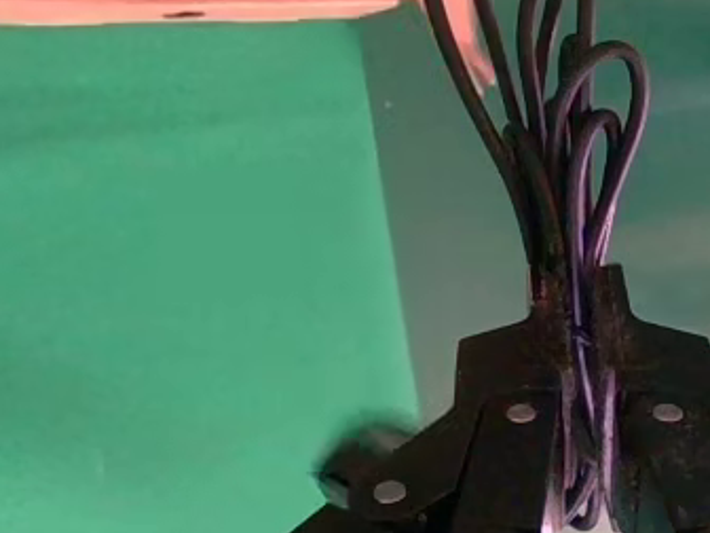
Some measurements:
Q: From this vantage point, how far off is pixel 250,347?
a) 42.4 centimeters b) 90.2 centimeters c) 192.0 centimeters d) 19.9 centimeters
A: a)
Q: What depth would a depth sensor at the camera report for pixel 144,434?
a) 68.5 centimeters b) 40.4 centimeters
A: b)
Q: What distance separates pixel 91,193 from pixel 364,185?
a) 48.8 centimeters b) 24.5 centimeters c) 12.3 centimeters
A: c)
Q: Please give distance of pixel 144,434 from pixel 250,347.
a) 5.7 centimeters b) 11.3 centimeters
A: a)
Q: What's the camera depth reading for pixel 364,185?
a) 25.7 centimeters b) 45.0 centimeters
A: b)
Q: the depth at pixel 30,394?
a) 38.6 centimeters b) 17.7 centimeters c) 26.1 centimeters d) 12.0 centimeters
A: a)
